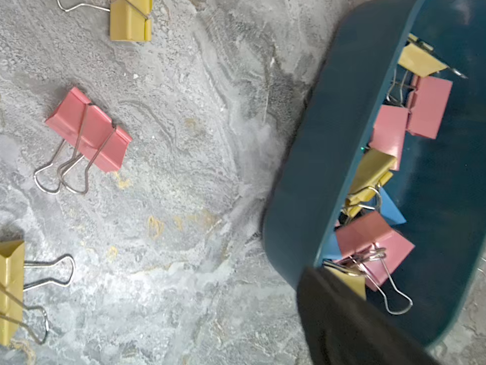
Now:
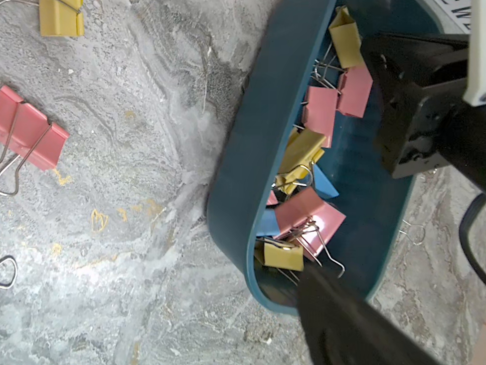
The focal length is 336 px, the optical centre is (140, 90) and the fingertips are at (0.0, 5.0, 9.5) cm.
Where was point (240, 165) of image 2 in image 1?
[303, 182]
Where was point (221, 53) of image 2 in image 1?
[284, 64]
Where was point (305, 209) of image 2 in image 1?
[369, 234]
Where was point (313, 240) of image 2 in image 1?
[376, 268]
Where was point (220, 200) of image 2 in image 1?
[278, 217]
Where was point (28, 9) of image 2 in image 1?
[99, 14]
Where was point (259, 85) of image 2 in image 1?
[325, 99]
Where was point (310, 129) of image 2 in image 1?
[376, 149]
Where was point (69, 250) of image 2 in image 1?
[124, 254]
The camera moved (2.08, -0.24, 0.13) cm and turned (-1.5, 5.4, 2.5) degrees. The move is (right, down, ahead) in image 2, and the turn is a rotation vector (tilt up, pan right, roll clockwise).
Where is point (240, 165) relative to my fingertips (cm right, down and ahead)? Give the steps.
In image 1: (303, 182)
Lens distortion: small
Without the rotation = (303, 182) rotated by (1.5, -5.4, -2.5) degrees = (268, 163)
Disparity in x = 268 - 240 = 28 px
Pixels from centre = 268 - 140 = 128 px
Depth = (focal length × move right - pixels from centre × move ahead) / disparity = (336 × 2.08 - 128 × 0.13) / 28 = (698.88 - 16.64) / 28 = 682.24 / 28 = 24.4 cm
Right of the camera ≈ 7.2 cm
Down from the camera ≈ 5.1 cm
Offset = (right, down, depth) - fingertips = (7.2, 5.1, 24.4) - (0.0, 5.0, 9.5) = (7.2, 0.1, 14.9) cm
Is that point where the fingertips would close? no
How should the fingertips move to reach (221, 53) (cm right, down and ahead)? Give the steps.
In image 1: (284, 64)
Lens distortion: small
Without the rotation = (284, 64) rotated by (1.5, -5.4, -2.5) degrees = (247, 51)
Disparity in x = 247 - 221 = 26 px
Pixels from centre = 247 - 140 = 107 px
Depth = (focal length × move right - pixels from centre × move ahead) / disparity = (336 × 2.08 - 107 × 0.13) / 26 = (698.88 - 13.91) / 26 = 684.97 / 26 = 26.3 cm
Right of the camera = (x - centre x) × depth / focal length = (221 - 140) × 26.3 / 336 = 6.3 cm
Down from the camera = (y - centre y) × depth / focal length = (53 - 90) × 26.3 / 336 = -2.9 cm
Offset = (right, down, depth) - fingertips = (6.3, -2.9, 26.3) - (0.0, 5.0, 9.5) = (6.3, -7.9, 16.8) cm
Is that point where the fingertips would close? no
